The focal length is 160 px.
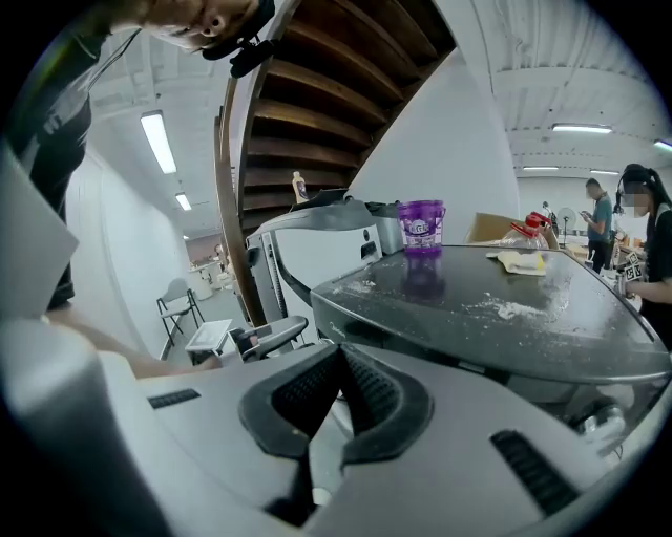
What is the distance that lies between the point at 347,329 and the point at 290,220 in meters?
0.49

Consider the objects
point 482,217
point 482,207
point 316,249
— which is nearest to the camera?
point 316,249

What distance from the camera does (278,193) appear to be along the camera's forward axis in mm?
1523

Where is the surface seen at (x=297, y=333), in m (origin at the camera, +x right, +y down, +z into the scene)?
(-0.062, 0.099, 0.224)

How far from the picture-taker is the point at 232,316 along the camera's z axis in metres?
2.25

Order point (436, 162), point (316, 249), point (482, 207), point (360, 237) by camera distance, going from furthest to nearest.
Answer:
point (436, 162), point (482, 207), point (360, 237), point (316, 249)

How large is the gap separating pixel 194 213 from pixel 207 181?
1.27 meters

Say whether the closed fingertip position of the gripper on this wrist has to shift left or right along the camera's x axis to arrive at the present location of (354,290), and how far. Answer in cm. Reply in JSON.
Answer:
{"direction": "right", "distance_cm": 3.6}

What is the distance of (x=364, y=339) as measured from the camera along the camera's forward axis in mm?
217

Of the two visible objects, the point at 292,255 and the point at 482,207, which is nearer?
the point at 292,255

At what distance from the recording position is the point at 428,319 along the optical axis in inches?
7.02

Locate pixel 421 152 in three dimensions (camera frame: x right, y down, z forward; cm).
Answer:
(73.4, -102.6, 115.3)

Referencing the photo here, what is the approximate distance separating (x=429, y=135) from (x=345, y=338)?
5.511 ft

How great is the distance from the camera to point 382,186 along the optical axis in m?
1.54

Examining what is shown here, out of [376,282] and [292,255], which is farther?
[292,255]

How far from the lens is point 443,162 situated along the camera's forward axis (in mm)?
1065

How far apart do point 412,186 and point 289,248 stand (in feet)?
4.37

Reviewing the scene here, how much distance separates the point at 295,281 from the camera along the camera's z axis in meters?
0.64

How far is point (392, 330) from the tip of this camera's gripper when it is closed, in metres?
0.10

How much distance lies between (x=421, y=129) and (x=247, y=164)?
1.51m

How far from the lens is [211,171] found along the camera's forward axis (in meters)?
2.25

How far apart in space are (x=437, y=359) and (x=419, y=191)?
5.079 feet

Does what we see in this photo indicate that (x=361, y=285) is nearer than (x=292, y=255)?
Yes

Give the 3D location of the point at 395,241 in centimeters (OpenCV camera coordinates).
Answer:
(41.4, -18.7, 113.7)

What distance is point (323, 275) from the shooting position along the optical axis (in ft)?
1.91

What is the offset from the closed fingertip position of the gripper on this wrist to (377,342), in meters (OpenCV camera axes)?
(0.057, 0.047, 0.091)

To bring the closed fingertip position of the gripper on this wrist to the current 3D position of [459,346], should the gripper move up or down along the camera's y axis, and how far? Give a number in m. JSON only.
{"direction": "down", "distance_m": 0.025}
